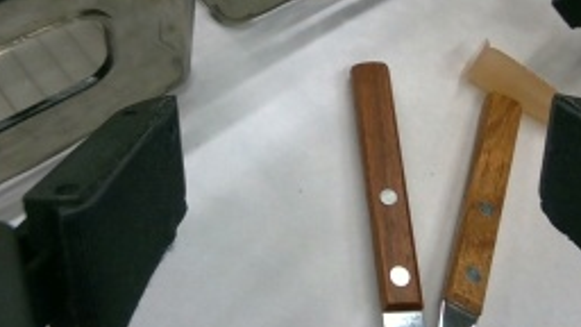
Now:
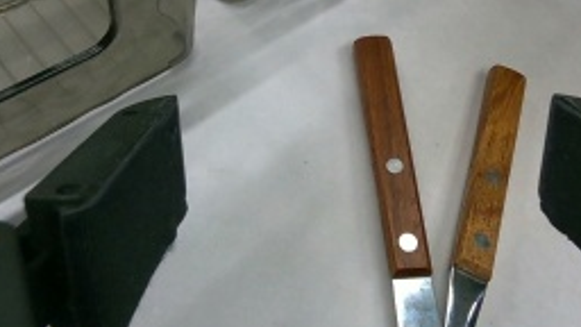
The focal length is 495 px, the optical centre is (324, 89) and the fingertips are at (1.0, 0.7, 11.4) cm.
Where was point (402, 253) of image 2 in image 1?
[394, 287]
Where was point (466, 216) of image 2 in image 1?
[458, 248]
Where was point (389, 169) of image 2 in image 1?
[382, 200]
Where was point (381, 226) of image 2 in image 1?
[374, 255]
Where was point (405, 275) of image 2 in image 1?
[395, 310]
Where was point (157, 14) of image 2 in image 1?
[155, 42]
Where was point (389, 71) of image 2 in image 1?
[385, 99]
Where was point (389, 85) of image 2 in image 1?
[385, 113]
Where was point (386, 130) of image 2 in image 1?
[381, 160]
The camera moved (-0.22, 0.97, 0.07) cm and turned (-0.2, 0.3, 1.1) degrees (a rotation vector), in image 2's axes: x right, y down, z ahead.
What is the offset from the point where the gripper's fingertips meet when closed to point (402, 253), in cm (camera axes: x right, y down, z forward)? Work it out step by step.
Same point in image 1: (394, 287)
Lens distortion: small
With the camera's turn undone = (394, 287) rotated by (0.2, -0.3, -1.1) degrees = (395, 284)
Shift in y = 284 - 253 = 31 px
Pixels from centre = 284 - 89 = 195 px
Depth = (focal length * move down - pixels from centre * move ahead) / shift = (495 * 0.97 - 195 * 0.07) / 31 = (480.15 - 13.65) / 31 = 466.5 / 31 = 15.0 cm
Right of the camera = (x - centre x) * depth / focal length = (402 - 324) * 15.0 / 495 = 2.4 cm
Down from the camera = (y - centre y) * depth / focal length = (253 - 89) * 15.0 / 495 = 5.0 cm
From the fingertips = (right, down, depth) - fingertips = (2.4, 5.0, 15.0) - (1.0, 0.7, 11.4) = (1.4, 4.3, 3.6) cm
Would the fingertips close on that exact spot? no
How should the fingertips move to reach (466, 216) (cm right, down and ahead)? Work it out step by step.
Same point in image 1: (458, 248)
Lens distortion: small
With the camera's turn undone = (458, 248) rotated by (0.2, -0.3, -1.1) degrees = (458, 243)
Shift in y = 243 - 216 = 27 px
Pixels from centre = 243 - 89 = 154 px
Depth = (focal length * move down - pixels from centre * move ahead) / shift = (495 * 0.97 - 154 * 0.07) / 27 = (480.15 - 10.78) / 27 = 469.37 / 27 = 17.4 cm
Right of the camera = (x - centre x) * depth / focal length = (466 - 324) * 17.4 / 495 = 5.0 cm
Down from the camera = (y - centre y) * depth / focal length = (216 - 89) * 17.4 / 495 = 4.5 cm
From the fingertips = (right, down, depth) - fingertips = (5.0, 4.5, 17.4) - (1.0, 0.7, 11.4) = (4.0, 3.8, 6.0) cm
Would the fingertips close on that exact spot? no
